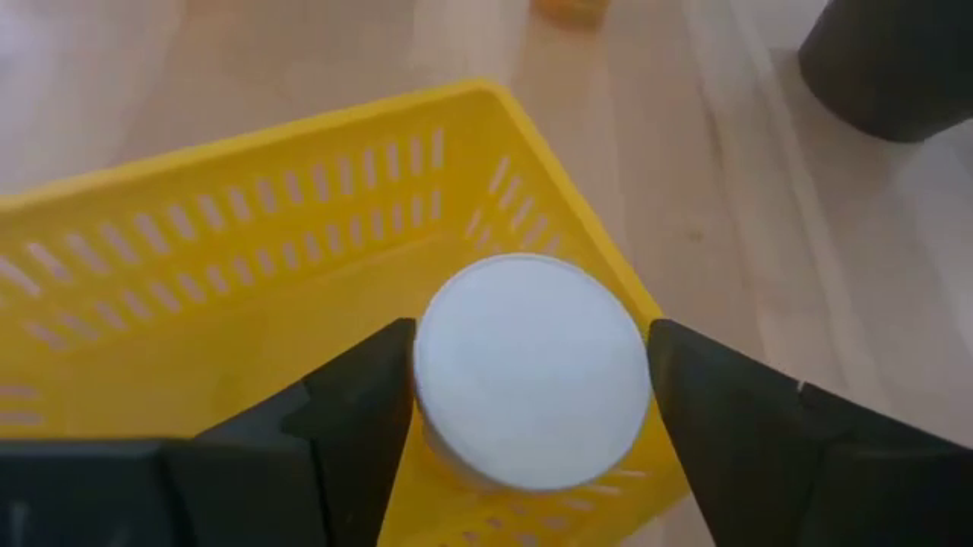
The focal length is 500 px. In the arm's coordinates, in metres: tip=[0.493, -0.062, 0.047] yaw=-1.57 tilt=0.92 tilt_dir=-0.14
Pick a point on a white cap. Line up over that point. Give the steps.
White cap: pixel (535, 389)
Going straight down, the gripper lands at: (532, 356)
Gap right in the picture ≈ -0.004 m
Gap up in the picture ≈ -0.013 m
Picture right, in the arm's axes = (cos(yaw), sin(yaw)) = (cos(-1.57), sin(-1.57)) = (0.001, -1.000)
Picture up, in the arm's axes = (-sin(yaw), cos(yaw)) = (1.000, 0.001)
Move = gap right × picture right + gap up × picture up = -0.004 × (0.001, -1.000) + (-0.013) × (1.000, 0.001) = (-0.013, 0.004) m
New position = tip + move = (0.493, -0.062) + (-0.013, 0.004) = (0.480, -0.058) m
Length of the move = √((-0.013)² + 0.004²) = 0.014 m
Lined up to begin with (within 0.02 m)? 0.014 < 0.02, so yes
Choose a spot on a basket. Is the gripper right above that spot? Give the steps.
Basket: pixel (215, 260)
Going straight down, the gripper lands at: (532, 356)
Gap right in the picture ≈ -0.081 m
Gap up in the picture ≈ 0.032 m
Picture right, in the arm's axes = (cos(yaw), sin(yaw)) = (cos(-1.57), sin(-1.57)) = (0.001, -1.000)
Picture up, in the arm's axes = (-sin(yaw), cos(yaw)) = (1.000, 0.001)
Move = gap right × picture right + gap up × picture up = -0.081 × (0.001, -1.000) + 0.032 × (1.000, 0.001) = (0.032, 0.081) m
New position = tip + move = (0.493, -0.062) + (0.032, 0.081) = (0.525, 0.019) m
Length of the move = √(0.032² + 0.081²) = 0.087 m
Lined up (within 0.02 m)? 0.087 ≥ 0.02, so no
